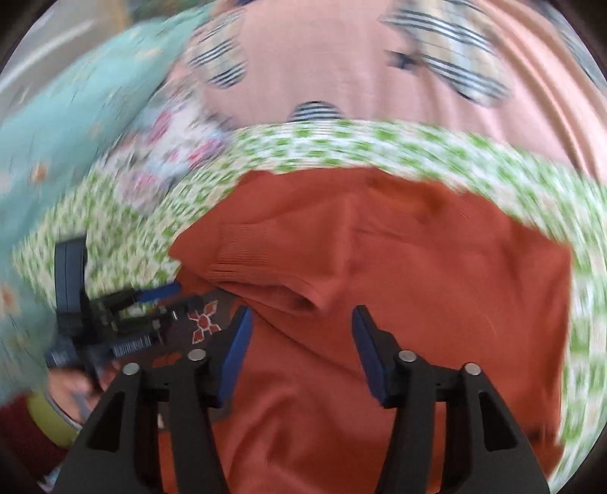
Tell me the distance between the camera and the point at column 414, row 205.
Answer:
25.3 cm
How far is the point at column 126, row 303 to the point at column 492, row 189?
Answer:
47.2 cm
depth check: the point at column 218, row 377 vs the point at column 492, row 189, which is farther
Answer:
The point at column 492, row 189
